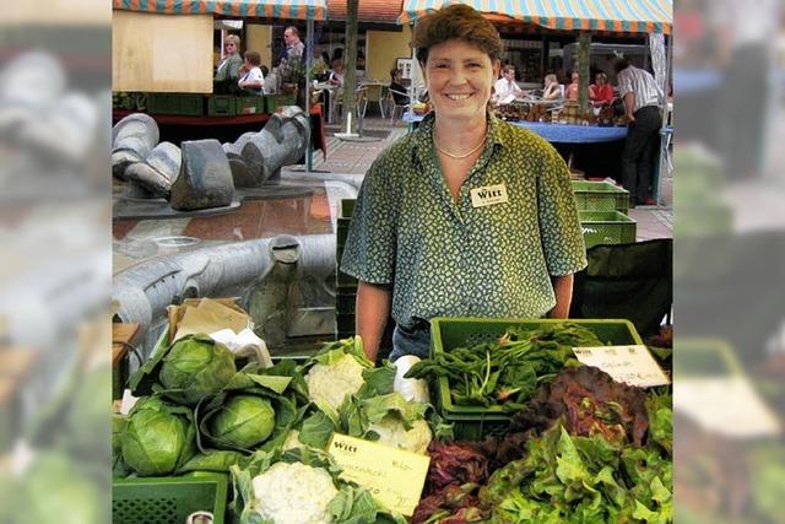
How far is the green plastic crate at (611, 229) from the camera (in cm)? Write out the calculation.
Endpoints: (581, 228), (636, 228)
Actual size ≈ 30.8 cm
Apparent size = 636 − 581 = 55 px
Focal length ≈ 1000 px
Distance from the camera = focal length × actual size / apparent size = 1000 × 30.8 / 55 = 560.0 cm
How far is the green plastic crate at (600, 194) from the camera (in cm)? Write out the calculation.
Endpoints: (574, 195), (628, 196)
Actual size ≈ 34.2 cm
Apparent size = √((628 − 574)² + (196 − 195)²) = 54 px
Distance from the camera = focal length × actual size / apparent size = 1000 × 34.2 / 54 = 633.3 cm
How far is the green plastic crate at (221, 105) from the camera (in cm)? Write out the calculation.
Endpoints: (207, 106), (235, 106)
Actual size ≈ 37.1 cm
Apparent size = 235 − 207 = 28 px
Distance from the camera = focal length × actual size / apparent size = 1000 × 37.1 / 28 = 1325.0 cm
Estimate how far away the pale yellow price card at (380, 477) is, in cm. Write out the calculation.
Endpoints: (327, 450), (426, 477)
Actual size ≈ 22.1 cm
Apparent size = √((426 − 327)² + (477 − 450)²) = 103 px
Distance from the camera = focal length × actual size / apparent size = 1000 × 22.1 / 103 = 214.6 cm
